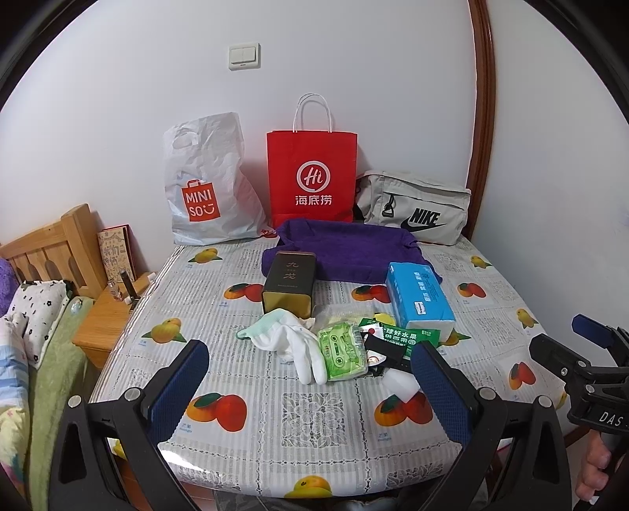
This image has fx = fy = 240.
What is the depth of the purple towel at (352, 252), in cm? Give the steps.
Actual span ≈ 34.3 cm
Edge pixels: (274, 247), (424, 258)
Span in the image = √((424 − 274)² + (258 − 247)²) = 150 px
Distance from the camera = focal length × actual span ÷ span in the image = 240 × 34.3 ÷ 150 = 54.9 cm
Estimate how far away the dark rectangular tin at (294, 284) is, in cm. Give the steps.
Actual span ≈ 7.9 cm
Edge pixels: (265, 281), (313, 286)
Span in the image = √((313 − 265)² + (286 − 281)²) = 48 px
Distance from the camera = focal length × actual span ÷ span in the image = 240 × 7.9 ÷ 48 = 39.5 cm
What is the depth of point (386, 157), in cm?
68.1
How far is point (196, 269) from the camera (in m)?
0.515
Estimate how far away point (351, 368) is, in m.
0.289
